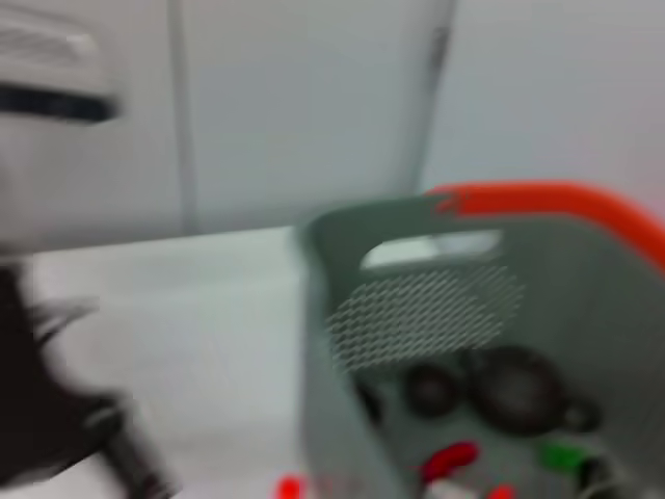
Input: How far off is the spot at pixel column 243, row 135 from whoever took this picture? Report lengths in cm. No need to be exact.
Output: roughly 63 cm
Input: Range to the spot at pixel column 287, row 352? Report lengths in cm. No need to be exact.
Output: roughly 54 cm
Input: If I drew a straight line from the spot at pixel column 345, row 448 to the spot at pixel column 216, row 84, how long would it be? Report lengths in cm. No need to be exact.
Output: roughly 39 cm
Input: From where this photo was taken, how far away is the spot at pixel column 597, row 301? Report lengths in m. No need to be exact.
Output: roughly 0.47 m
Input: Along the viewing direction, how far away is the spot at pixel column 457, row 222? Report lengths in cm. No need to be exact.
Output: roughly 45 cm
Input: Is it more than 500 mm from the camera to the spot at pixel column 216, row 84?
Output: yes
